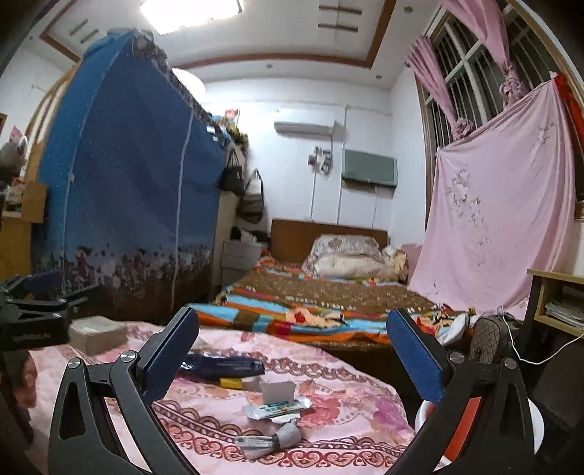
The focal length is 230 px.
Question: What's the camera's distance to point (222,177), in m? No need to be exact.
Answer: 1.98 m

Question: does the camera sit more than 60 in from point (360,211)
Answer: yes

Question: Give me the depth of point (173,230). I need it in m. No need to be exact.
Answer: 1.25 m

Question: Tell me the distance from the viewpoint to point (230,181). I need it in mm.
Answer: 2020 mm

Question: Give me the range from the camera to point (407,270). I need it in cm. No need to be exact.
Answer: 205 cm

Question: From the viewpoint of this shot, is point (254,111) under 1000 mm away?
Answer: no

